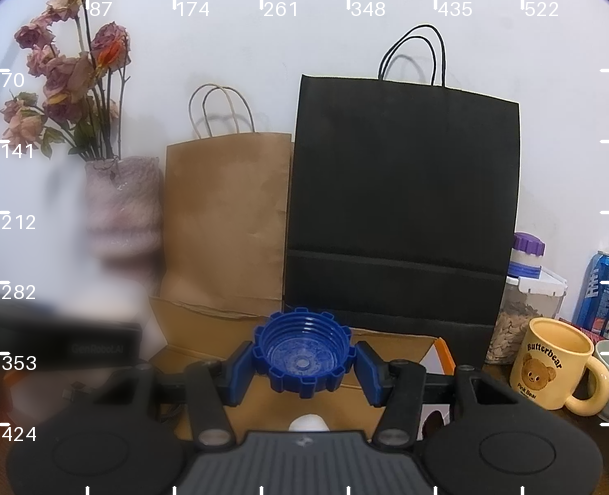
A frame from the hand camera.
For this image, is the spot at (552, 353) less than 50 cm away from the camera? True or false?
True.
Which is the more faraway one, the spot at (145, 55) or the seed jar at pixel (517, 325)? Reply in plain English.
Comparing the seed jar at pixel (517, 325) and the spot at (145, 55), the more distant object is the spot at (145, 55).
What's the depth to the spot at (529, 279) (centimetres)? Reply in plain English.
The photo places the spot at (529, 279) at a depth of 29.0 cm.
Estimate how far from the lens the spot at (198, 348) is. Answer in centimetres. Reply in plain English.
The distance between the lens and the spot at (198, 348) is 33.2 cm.
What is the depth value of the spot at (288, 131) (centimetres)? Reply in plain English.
The range from the camera to the spot at (288, 131) is 42.9 cm.
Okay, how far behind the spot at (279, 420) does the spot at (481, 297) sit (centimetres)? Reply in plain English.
Relative to the camera, the spot at (481, 297) is deeper than the spot at (279, 420) by 5.8 cm.
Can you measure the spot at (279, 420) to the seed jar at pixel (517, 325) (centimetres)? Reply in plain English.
The estimated distance from the seed jar at pixel (517, 325) to the spot at (279, 420) is 31.1 cm.
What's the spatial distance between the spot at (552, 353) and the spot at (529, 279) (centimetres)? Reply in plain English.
The estimated distance from the spot at (529, 279) to the spot at (552, 353) is 9.7 cm.
